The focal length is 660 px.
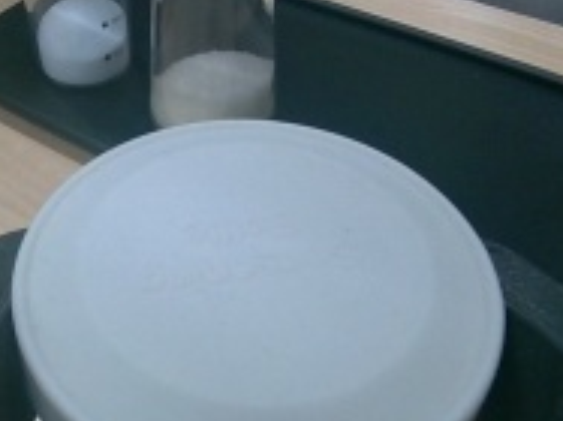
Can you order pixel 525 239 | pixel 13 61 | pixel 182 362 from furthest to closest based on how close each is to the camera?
pixel 13 61 → pixel 525 239 → pixel 182 362

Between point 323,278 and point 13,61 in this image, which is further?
point 13,61

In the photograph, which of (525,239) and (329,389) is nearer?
(329,389)

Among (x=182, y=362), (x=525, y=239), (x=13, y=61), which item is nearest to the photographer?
(x=182, y=362)

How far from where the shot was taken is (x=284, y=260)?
8.2 centimetres

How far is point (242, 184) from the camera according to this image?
0.296 ft

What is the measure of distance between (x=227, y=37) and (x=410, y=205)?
0.743 ft

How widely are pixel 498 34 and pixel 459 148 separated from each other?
0.450 ft

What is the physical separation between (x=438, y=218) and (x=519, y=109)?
1.180 ft

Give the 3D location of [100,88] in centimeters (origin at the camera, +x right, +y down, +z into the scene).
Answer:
(-11.7, -7.9, 41.4)

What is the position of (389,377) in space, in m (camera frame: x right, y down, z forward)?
(0.011, 0.018, 0.071)

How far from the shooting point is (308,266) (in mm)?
81

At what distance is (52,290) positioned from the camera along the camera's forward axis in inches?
2.89

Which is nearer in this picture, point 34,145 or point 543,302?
point 543,302

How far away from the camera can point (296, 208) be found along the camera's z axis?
0.088 m

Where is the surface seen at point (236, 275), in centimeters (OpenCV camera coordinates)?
(-0.6, 0.8, 7.9)

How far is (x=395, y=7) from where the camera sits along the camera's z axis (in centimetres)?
51.1

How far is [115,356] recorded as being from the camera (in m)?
0.068

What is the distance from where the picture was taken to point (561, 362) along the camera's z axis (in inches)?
2.96

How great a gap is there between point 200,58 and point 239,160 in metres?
0.221

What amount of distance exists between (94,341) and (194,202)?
2.5cm

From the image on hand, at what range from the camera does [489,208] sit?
36.1cm
